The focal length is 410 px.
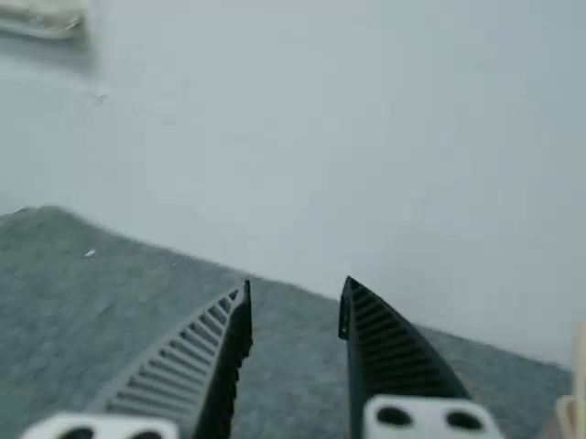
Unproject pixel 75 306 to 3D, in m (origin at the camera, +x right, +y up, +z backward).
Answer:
(-0.223, -0.085, -0.426)

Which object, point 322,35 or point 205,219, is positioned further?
point 205,219

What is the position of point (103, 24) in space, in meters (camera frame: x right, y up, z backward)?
(-0.194, 0.205, -0.425)

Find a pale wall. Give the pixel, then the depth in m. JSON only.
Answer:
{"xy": [367, 136], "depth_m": 0.418}

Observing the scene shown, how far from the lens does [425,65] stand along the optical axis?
0.373 meters

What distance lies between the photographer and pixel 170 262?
19.83 inches

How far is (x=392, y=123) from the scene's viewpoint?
0.406 meters

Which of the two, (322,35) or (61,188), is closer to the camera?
(322,35)

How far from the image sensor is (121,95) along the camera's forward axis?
0.467 metres

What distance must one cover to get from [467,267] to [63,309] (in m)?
0.432

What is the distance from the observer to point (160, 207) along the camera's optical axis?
0.541 metres

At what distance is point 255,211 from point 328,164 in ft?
0.372

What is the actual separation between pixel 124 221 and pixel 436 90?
0.429 meters

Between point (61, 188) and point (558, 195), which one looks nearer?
point (558, 195)

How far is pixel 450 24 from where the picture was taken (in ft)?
1.159

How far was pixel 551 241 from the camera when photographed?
41.8 cm

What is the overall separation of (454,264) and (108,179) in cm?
44.3

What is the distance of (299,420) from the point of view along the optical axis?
36.6 cm
